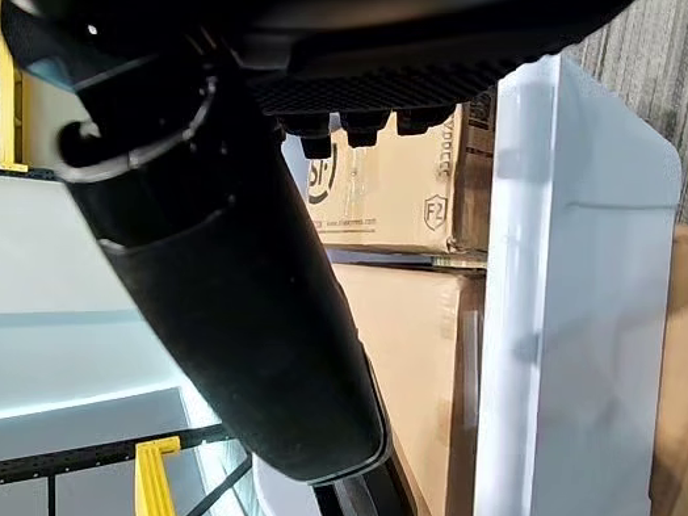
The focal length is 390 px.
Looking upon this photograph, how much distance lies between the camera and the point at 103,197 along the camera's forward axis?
0.165 ft

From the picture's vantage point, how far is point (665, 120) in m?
0.555

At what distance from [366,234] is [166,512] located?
730 mm

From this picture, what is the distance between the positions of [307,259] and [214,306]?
18mm

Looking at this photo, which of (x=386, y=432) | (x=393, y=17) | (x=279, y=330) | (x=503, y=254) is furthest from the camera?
(x=503, y=254)

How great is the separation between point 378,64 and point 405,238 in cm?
31.3

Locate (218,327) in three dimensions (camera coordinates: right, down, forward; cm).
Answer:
(-2.1, 1.1, 6.5)

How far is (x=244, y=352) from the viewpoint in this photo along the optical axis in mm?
69

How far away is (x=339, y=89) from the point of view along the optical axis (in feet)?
0.215

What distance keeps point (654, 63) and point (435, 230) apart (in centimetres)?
49.5

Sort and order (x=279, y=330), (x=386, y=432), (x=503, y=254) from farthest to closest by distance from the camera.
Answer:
(x=503, y=254), (x=386, y=432), (x=279, y=330)

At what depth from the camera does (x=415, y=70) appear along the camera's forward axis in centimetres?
6.0

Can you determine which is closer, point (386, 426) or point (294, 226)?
point (294, 226)

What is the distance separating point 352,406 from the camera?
0.285 ft

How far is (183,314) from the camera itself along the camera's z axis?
2.44 inches

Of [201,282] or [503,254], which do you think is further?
[503,254]

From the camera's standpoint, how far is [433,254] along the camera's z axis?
34.4 cm

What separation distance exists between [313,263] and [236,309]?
0.016 meters

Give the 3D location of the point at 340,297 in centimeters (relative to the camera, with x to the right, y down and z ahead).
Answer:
(-0.1, 0.8, 8.1)

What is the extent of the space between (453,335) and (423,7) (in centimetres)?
31.6

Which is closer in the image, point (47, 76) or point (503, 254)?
point (47, 76)

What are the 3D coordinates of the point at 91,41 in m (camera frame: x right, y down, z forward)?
(-0.029, -0.025, 0.045)

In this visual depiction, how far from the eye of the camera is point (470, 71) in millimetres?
62
